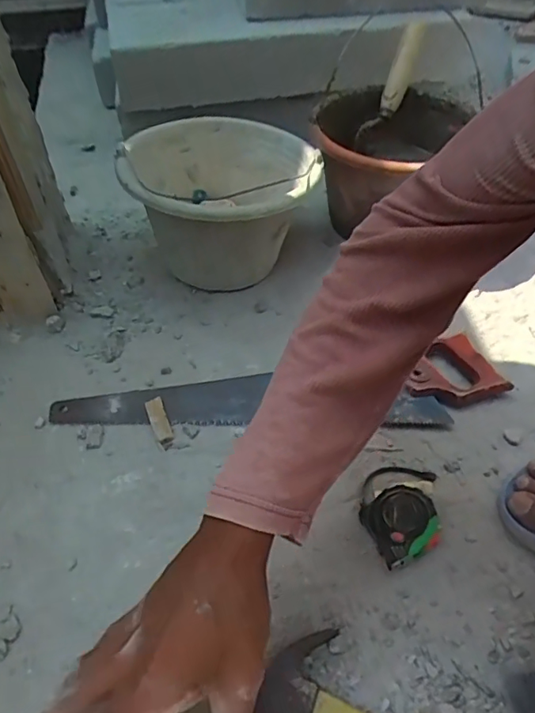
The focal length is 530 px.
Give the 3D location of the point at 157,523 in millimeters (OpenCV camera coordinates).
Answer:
(-109, 166, 520)

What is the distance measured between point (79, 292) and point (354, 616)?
52.1 centimetres

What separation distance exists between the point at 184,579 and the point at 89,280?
1.685 feet

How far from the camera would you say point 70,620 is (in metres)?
0.461

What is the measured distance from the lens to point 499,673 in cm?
43.2

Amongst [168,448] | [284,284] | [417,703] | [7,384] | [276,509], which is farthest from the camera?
[284,284]

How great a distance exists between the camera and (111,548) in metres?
0.506

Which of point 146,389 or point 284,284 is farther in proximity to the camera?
point 284,284

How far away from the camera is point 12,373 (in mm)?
642

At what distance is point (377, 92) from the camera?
75.5 centimetres

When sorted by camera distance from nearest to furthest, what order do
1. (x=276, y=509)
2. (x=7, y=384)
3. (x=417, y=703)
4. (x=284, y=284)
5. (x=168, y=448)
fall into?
1. (x=276, y=509)
2. (x=417, y=703)
3. (x=168, y=448)
4. (x=7, y=384)
5. (x=284, y=284)

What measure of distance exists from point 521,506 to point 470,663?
0.151 meters

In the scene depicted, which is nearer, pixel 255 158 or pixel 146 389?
pixel 146 389

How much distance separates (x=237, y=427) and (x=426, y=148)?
550mm

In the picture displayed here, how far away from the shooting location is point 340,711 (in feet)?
1.321

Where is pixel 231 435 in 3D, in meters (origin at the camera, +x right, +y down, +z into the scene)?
(-0.040, 0.087, 0.581)

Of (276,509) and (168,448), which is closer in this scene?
(276,509)

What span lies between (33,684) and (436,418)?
0.455m

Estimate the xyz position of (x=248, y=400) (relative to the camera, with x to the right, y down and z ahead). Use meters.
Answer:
(-0.022, 0.051, 0.611)

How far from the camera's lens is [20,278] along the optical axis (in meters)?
0.640

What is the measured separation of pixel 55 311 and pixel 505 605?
604 millimetres

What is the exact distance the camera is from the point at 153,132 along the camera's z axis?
2.268 ft

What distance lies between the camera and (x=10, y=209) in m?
0.573
